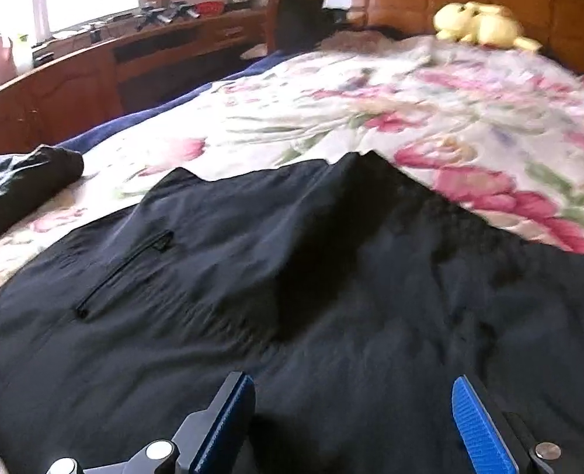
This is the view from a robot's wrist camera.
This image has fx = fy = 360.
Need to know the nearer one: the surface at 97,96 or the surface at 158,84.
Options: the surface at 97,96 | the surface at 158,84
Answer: the surface at 97,96
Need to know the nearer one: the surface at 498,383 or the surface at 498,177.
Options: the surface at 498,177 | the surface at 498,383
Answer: the surface at 498,383
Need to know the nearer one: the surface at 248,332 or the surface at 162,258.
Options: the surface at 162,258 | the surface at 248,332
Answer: the surface at 248,332
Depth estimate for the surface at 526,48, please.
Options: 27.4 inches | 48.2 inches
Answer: 48.2 inches
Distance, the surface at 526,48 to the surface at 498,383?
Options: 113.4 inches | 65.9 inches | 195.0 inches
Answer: 65.9 inches
